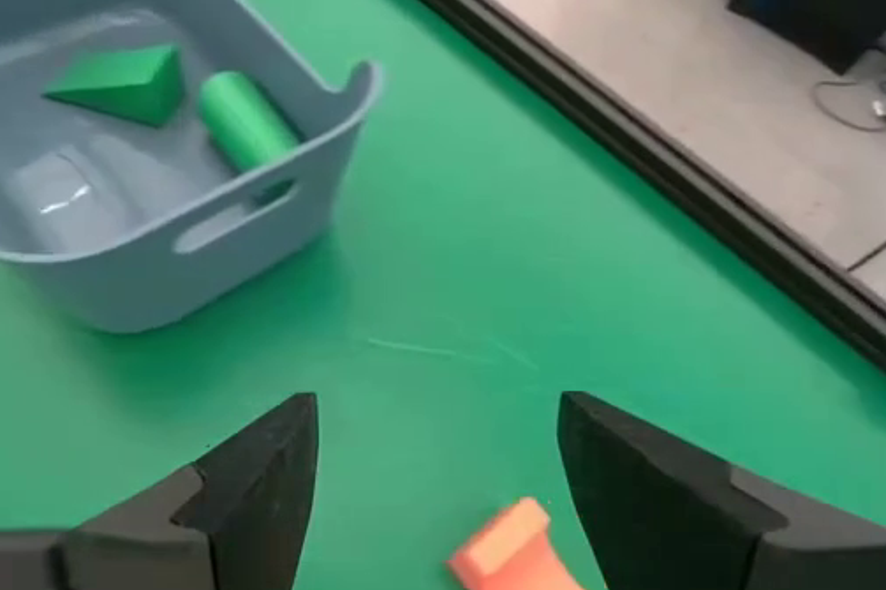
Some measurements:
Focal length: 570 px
Tell me the distance from the camera to the grey bin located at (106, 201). Give it in cm. Return JSON. Answer: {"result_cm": 24}
In which lateral direction, left or right, does the grey bin sit relative to the gripper? Return JSON. Answer: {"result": "left"}
